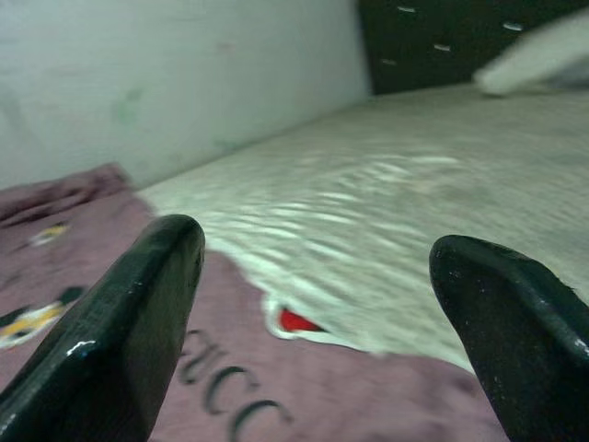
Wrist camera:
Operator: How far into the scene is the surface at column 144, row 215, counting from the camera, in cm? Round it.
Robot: About 82 cm.
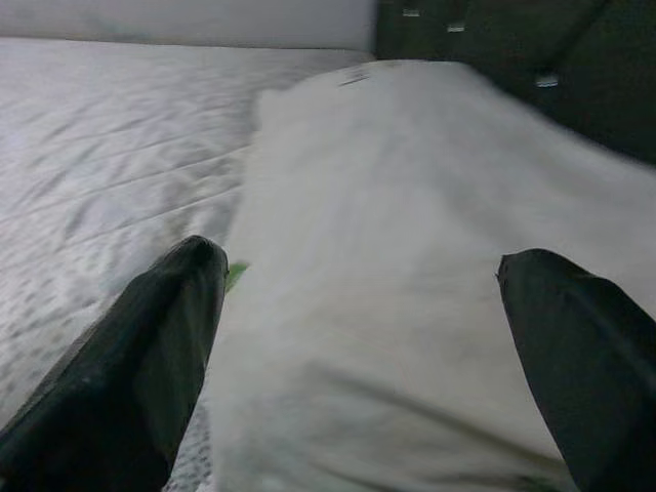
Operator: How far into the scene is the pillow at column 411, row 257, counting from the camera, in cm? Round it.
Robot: About 23 cm.
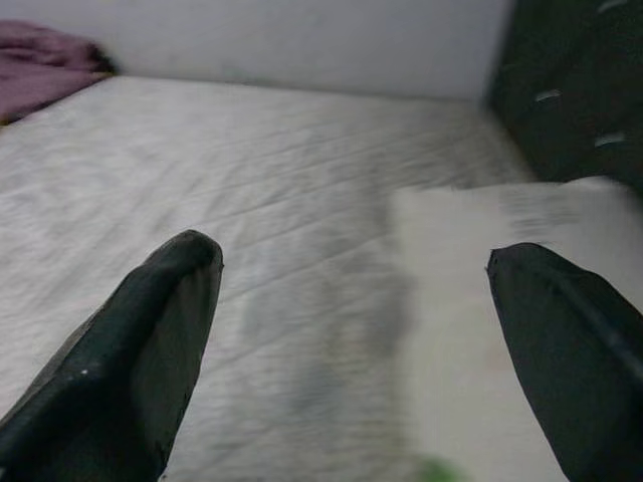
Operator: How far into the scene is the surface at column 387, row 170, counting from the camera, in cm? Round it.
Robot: About 92 cm.
